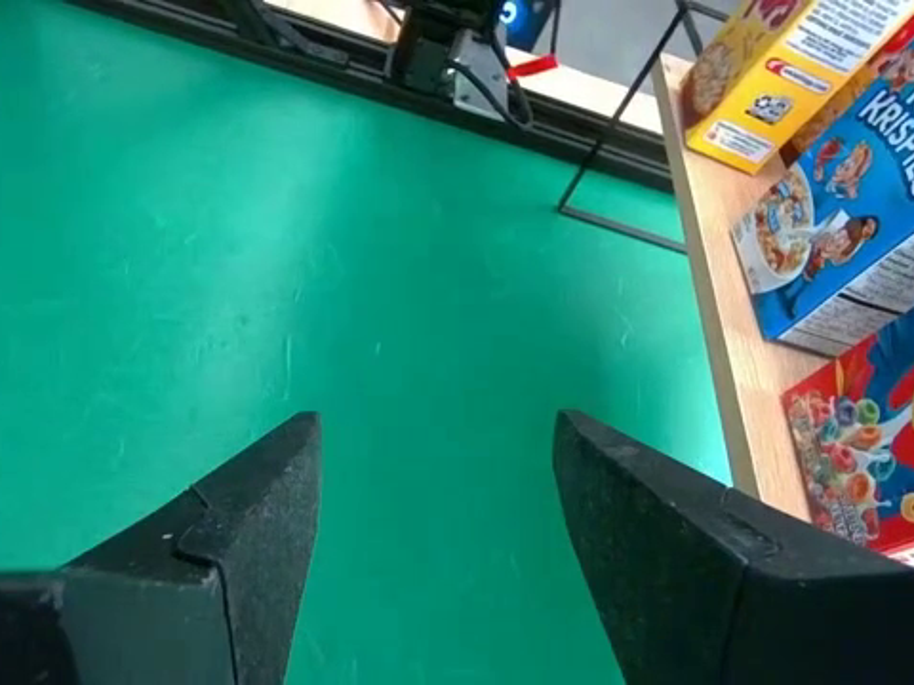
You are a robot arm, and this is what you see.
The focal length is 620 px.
(1) Was the camera aimed too far right to have the shelf board near (760, 368) centred?
Solution: no
(2) Suppose you trimmed away the left half of the picture. Would most of the red box near (899, 410) remain?
Solution: yes
